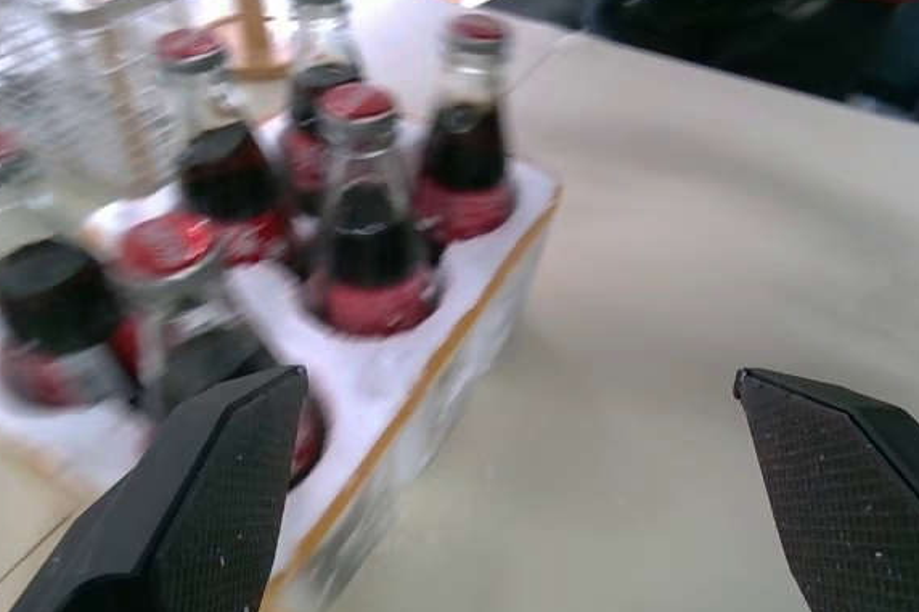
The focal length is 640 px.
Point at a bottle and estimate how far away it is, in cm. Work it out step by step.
Pixel: (376, 280)
Edge pixels: (374, 87), (374, 334)
Span in the image = 334 - 87 = 247 px
True span ≈ 9.7 cm
Depth = focal length * true span / span in the image = 640 * 9.7 / 247 = 25.1 cm
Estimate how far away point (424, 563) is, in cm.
29.7
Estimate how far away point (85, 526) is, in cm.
6.2
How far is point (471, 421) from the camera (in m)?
0.351
